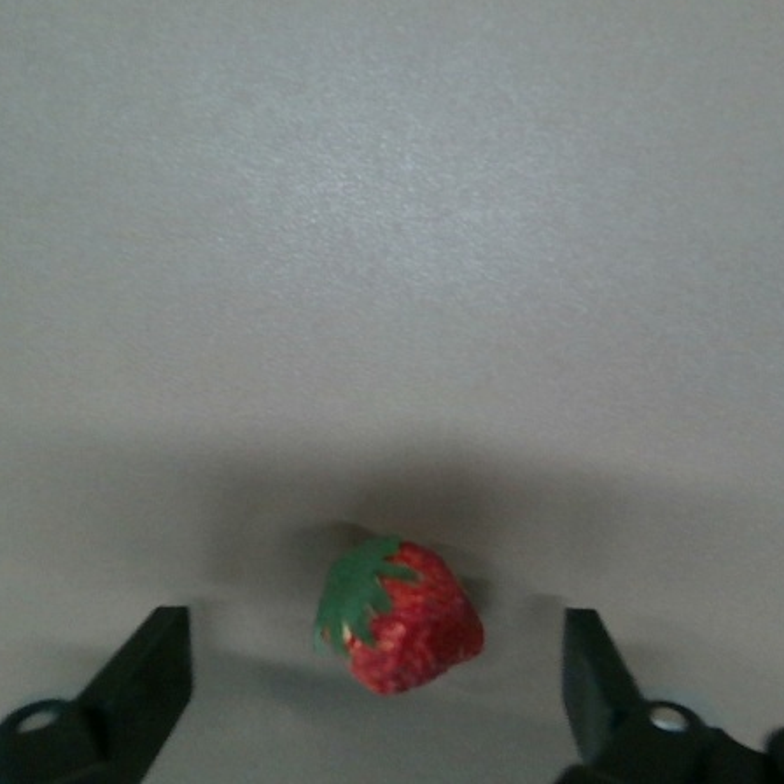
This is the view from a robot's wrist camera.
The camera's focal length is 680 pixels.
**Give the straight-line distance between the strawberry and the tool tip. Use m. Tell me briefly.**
About 0.035 m.

